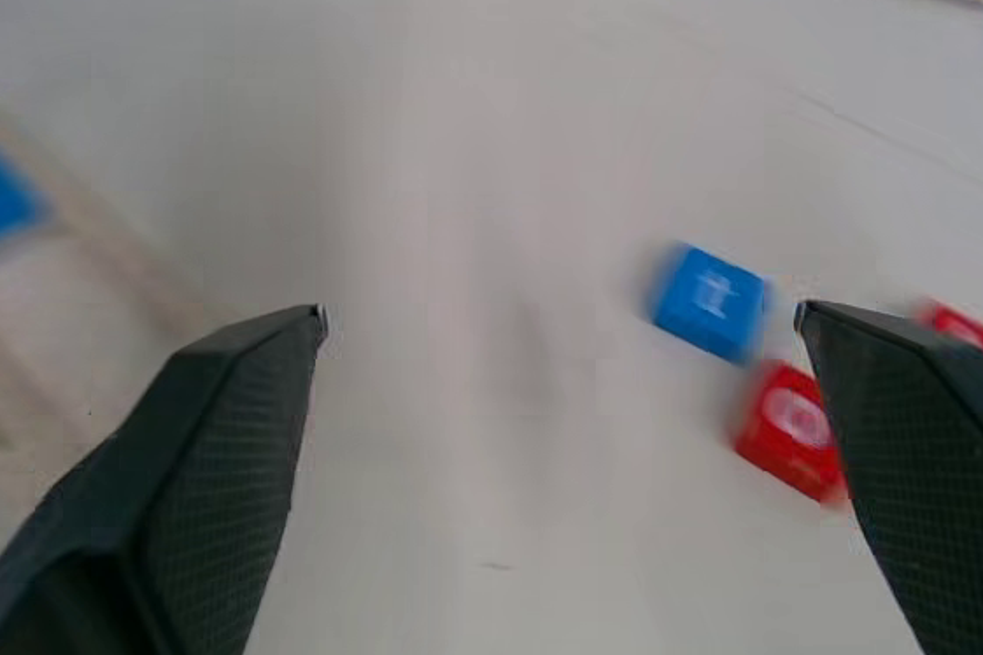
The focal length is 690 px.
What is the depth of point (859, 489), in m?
0.085
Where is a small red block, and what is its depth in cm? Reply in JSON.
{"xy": [787, 440], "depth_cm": 18.2}
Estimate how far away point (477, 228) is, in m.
0.230
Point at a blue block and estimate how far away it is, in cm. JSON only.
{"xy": [712, 302], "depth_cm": 21.1}
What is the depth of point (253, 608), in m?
0.076
